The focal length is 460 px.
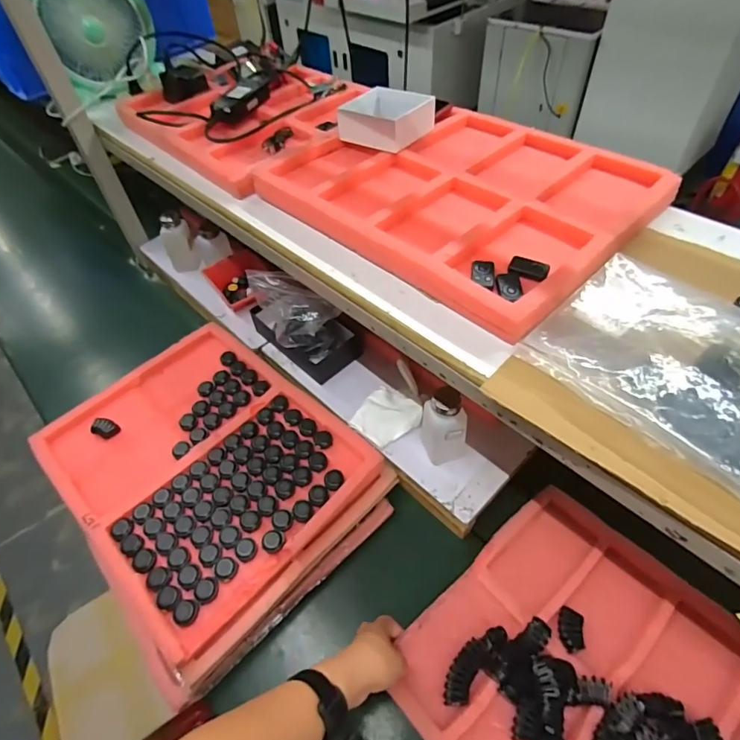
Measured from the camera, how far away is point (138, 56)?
2.929 ft

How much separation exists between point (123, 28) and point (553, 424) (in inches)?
42.49

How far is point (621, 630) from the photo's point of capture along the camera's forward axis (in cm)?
58.5

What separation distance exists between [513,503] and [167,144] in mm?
820

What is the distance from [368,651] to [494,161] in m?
0.644

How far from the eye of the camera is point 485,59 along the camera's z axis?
236.8 cm

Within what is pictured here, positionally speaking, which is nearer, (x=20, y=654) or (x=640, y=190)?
(x=640, y=190)

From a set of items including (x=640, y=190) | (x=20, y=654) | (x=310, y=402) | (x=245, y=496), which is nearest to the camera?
(x=640, y=190)

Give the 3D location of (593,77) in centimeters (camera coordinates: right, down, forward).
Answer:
(103.6, -135.6, 214.4)

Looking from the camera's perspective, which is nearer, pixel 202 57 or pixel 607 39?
pixel 202 57

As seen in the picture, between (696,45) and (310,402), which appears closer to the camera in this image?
(310,402)

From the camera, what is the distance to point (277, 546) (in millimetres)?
620

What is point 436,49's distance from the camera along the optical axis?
2.387 meters

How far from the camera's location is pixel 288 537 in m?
0.623

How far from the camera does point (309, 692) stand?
42.7 centimetres

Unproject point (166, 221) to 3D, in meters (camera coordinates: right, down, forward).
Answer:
(-0.424, -0.309, 0.943)

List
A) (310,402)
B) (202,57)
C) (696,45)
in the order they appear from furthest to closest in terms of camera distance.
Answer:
(696,45), (202,57), (310,402)

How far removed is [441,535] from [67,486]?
0.567 metres

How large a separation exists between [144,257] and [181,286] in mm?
150

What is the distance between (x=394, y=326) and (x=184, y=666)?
0.478 m

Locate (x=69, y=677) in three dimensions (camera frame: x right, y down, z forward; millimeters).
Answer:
(-561, 573, 850)

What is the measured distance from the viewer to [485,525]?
0.707m

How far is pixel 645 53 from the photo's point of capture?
6.421ft
